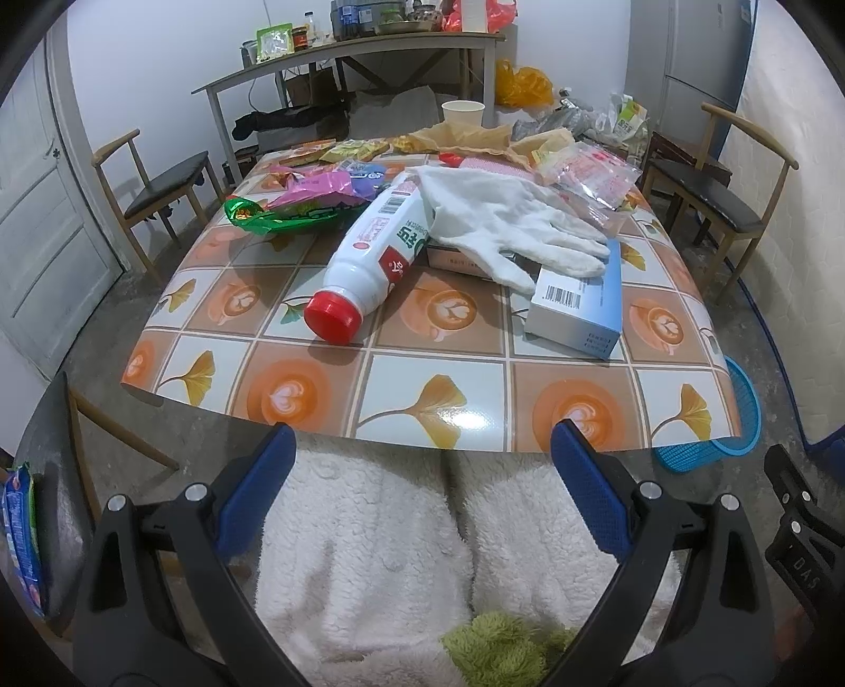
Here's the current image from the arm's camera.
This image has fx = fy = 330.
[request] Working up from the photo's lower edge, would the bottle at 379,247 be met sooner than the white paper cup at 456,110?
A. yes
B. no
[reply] A.
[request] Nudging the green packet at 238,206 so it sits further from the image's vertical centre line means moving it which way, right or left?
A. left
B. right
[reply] A.
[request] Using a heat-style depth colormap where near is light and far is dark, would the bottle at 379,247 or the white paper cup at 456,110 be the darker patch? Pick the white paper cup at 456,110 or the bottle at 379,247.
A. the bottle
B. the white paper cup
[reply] B.
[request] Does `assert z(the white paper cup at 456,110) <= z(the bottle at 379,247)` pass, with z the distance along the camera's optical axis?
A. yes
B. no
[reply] B.
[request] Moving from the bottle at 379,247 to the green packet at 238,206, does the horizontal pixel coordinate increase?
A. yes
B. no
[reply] B.
